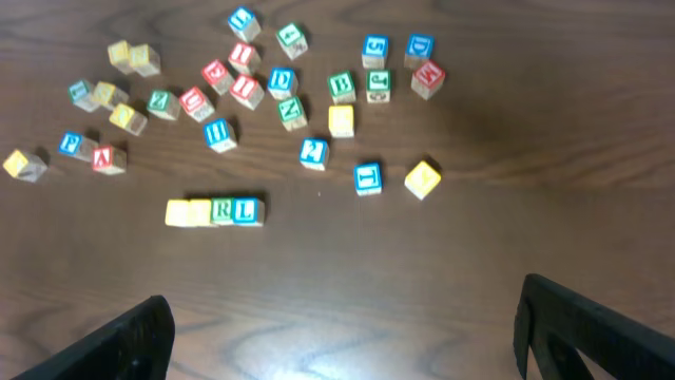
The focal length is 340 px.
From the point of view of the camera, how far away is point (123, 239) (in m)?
0.466

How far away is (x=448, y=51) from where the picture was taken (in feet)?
1.514

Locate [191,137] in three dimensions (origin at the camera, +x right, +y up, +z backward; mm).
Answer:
(-203, 72, -485)

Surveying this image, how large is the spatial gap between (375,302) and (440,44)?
0.349 metres

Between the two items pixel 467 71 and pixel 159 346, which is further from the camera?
pixel 467 71

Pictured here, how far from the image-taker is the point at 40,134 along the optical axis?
20.57 inches

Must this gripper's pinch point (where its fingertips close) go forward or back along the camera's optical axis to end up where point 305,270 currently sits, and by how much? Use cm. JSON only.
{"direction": "forward", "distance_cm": 32.9}

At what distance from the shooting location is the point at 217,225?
0.451m

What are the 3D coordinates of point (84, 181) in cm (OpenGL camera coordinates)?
(-36.3, 1.1, -49.4)

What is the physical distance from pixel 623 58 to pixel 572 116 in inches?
4.07

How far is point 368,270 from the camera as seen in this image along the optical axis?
41.3 centimetres

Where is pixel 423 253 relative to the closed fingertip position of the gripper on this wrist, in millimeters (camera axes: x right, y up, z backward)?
(107, -43, -314)

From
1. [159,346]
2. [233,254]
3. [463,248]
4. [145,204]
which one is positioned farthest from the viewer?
[145,204]

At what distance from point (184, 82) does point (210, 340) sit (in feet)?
1.189

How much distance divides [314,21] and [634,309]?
20.96 inches

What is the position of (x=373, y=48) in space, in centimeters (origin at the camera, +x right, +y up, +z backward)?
(5.1, 18.2, -44.3)

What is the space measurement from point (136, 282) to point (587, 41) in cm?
67.0

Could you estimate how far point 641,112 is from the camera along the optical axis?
41.1 centimetres

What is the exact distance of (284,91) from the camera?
448mm

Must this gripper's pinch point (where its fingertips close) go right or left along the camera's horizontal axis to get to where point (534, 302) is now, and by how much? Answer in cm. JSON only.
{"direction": "right", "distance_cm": 5.1}

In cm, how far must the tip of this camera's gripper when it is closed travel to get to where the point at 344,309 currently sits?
33.1

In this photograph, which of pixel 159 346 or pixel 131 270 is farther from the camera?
pixel 131 270

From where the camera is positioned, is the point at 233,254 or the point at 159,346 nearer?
the point at 159,346

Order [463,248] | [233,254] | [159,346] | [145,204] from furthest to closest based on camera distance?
1. [145,204]
2. [233,254]
3. [463,248]
4. [159,346]

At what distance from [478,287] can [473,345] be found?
0.064 meters

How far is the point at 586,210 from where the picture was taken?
0.395m

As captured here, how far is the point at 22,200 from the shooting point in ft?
1.645
